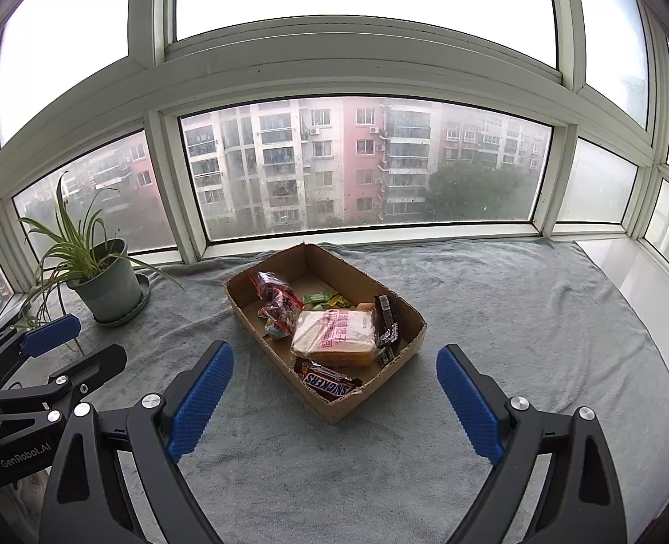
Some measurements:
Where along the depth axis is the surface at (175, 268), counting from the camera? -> about 0.502 meters
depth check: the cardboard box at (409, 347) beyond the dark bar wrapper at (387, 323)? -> no
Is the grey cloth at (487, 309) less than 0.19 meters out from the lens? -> no
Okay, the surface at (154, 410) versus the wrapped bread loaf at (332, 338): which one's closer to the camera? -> the surface at (154, 410)
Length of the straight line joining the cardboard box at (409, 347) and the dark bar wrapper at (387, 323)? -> about 0.059 meters
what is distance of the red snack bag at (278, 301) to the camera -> about 0.368 meters
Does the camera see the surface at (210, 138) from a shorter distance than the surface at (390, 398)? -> no
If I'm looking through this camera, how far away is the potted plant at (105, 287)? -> about 0.345 meters
